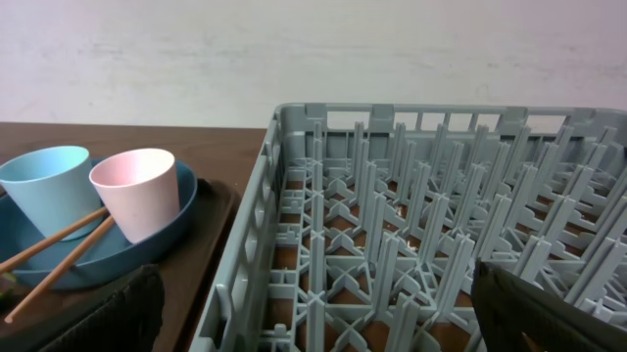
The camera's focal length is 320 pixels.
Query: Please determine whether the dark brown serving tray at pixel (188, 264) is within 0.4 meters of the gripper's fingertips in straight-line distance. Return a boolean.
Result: true
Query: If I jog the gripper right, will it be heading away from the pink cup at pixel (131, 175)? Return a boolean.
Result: true
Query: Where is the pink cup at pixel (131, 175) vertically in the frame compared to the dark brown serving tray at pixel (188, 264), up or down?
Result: up
